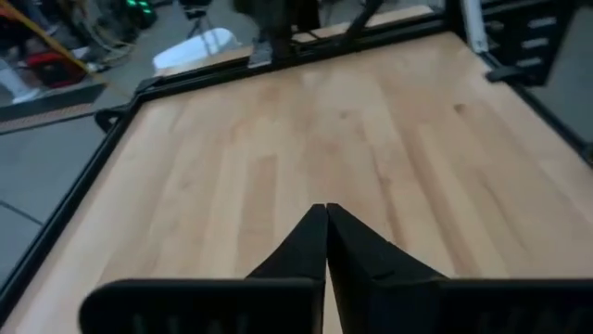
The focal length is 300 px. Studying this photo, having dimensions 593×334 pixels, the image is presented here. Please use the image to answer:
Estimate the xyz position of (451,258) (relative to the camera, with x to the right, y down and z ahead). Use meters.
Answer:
(0.153, 0.088, 0.299)

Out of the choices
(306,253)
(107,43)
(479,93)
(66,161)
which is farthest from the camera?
(107,43)

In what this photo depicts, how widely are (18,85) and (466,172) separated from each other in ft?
15.808

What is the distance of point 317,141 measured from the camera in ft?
1.553

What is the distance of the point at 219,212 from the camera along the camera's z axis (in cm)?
41.6

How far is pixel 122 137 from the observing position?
63.0 centimetres

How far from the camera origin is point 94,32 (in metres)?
4.186

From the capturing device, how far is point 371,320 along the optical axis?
2.39 inches

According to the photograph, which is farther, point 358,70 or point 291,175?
point 358,70

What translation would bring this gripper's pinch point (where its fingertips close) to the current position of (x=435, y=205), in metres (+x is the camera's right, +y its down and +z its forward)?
(0.148, 0.021, 0.235)

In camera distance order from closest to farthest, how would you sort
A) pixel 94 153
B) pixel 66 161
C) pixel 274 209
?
pixel 274 209 < pixel 94 153 < pixel 66 161

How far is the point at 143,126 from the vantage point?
0.643m

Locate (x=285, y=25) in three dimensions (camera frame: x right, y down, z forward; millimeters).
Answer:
(-27, -293, 605)

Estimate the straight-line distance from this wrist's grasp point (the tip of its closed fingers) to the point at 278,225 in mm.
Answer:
274

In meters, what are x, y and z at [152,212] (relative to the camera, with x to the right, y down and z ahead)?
(-0.219, 0.063, 0.447)

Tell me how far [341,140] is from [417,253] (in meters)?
0.209

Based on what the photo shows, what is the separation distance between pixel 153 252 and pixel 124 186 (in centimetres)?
17.8

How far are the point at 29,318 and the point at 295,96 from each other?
0.509 meters

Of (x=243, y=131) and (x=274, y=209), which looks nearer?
(x=274, y=209)

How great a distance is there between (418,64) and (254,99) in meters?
0.325

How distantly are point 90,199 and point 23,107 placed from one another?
4187 millimetres

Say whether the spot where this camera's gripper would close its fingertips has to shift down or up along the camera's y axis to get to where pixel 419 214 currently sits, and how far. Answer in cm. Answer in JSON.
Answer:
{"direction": "down", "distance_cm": 3.1}

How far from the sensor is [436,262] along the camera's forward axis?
0.982 ft

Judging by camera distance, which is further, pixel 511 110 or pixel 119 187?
pixel 119 187

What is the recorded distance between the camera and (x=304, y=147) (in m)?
0.471

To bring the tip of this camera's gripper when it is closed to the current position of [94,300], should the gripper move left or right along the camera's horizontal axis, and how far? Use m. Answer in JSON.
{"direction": "left", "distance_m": 0.034}

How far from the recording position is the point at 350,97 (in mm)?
538
